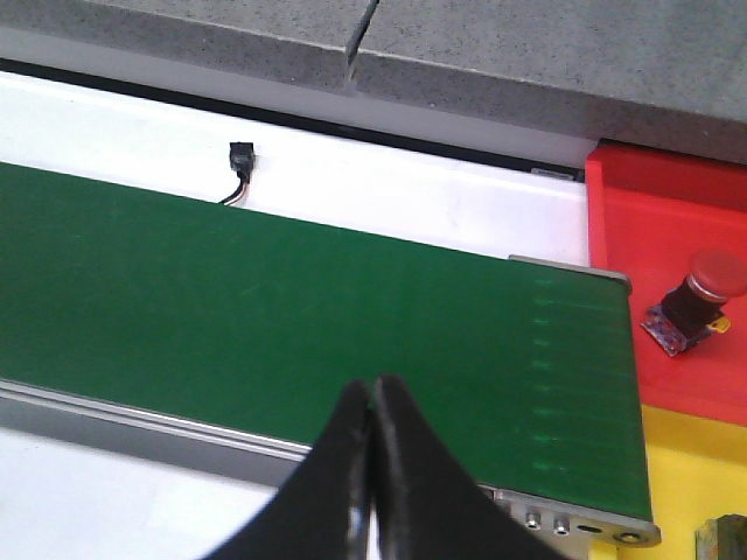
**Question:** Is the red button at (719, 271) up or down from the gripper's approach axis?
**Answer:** down

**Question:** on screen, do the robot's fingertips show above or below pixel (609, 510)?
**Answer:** above

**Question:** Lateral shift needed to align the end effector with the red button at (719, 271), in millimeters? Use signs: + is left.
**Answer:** -216

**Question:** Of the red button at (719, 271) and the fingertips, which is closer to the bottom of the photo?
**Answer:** the fingertips

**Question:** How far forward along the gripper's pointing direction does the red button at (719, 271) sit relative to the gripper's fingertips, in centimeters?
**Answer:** 24.6

